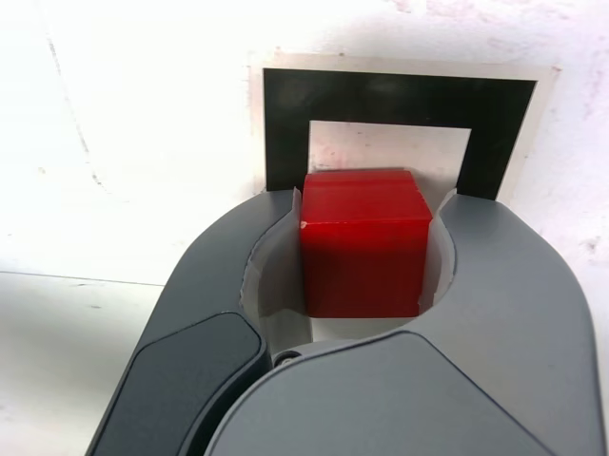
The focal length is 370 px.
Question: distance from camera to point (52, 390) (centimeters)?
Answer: Roughly 26.2 cm.

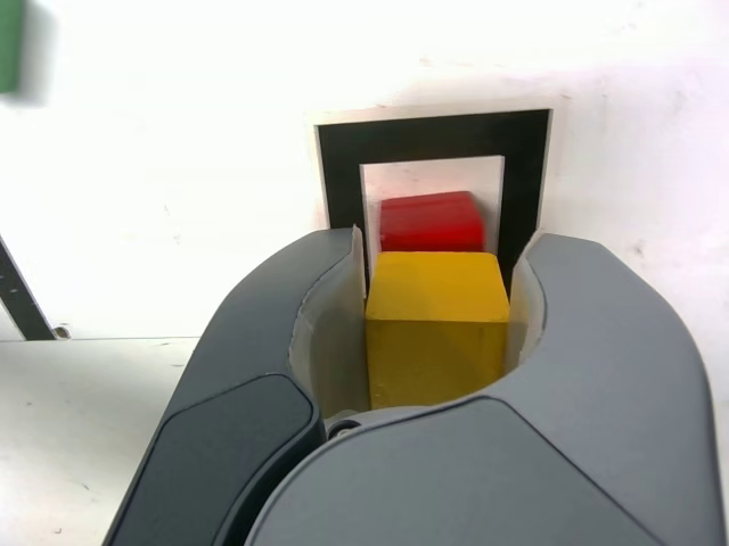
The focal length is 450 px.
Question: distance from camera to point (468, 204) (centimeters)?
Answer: Roughly 18.6 cm.

